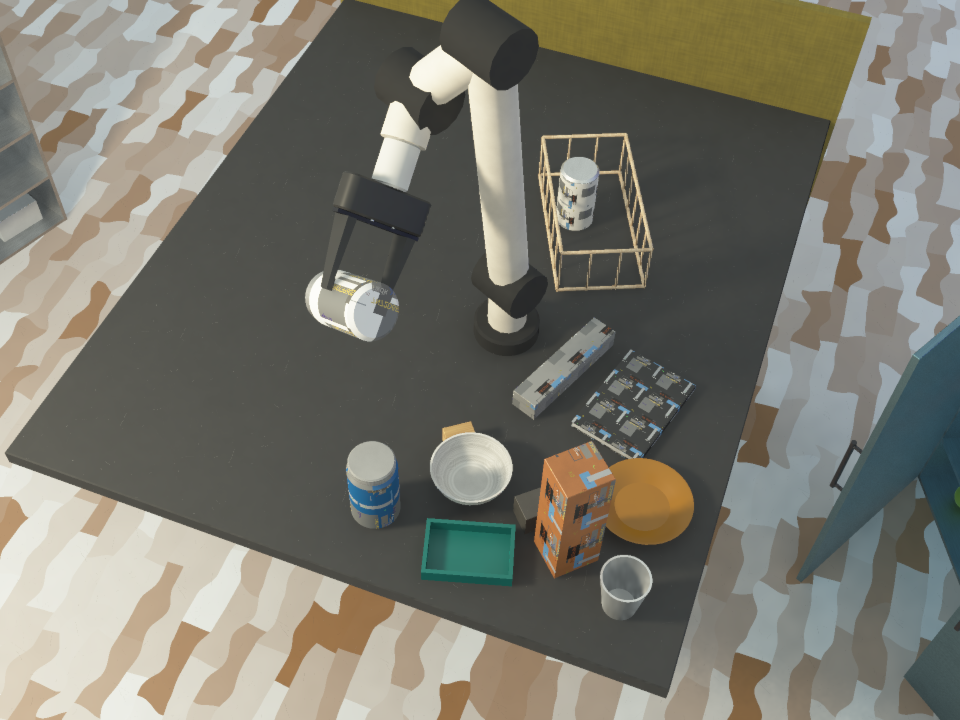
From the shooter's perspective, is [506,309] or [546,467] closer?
[546,467]

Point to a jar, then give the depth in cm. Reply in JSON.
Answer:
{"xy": [373, 484], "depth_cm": 158.2}

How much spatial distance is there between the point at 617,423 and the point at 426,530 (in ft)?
1.143

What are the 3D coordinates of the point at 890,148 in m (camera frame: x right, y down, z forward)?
(1.218, -0.628, 3.445)

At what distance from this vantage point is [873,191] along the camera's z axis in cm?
333.1

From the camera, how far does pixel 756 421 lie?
2830 millimetres

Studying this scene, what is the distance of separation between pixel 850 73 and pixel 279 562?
1.552 meters

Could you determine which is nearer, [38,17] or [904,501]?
[904,501]

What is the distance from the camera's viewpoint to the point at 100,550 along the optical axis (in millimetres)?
2574

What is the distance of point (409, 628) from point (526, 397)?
894 mm

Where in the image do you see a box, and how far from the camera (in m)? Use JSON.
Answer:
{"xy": [573, 508], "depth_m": 1.493}

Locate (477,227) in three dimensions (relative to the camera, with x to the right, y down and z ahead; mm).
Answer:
(-4, -234, 2051)

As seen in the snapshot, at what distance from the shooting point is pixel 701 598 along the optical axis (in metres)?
2.539

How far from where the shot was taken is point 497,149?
4.964 feet

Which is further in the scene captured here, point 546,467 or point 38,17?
point 38,17

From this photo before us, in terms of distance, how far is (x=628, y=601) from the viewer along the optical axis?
1534mm

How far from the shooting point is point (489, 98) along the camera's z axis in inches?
56.54

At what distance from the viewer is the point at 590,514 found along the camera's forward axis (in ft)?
5.016

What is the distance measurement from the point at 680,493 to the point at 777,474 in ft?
3.633
